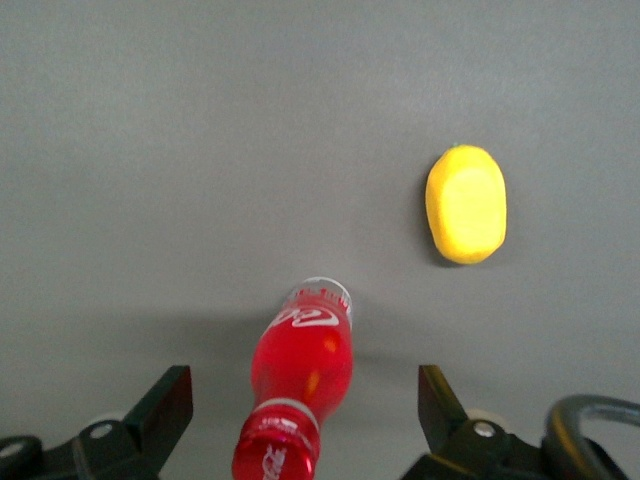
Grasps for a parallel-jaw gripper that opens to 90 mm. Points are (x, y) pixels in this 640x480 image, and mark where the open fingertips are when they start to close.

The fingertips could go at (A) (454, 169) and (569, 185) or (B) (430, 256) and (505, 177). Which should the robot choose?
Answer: B

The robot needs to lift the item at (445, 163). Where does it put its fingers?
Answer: [[410, 208], [508, 202]]

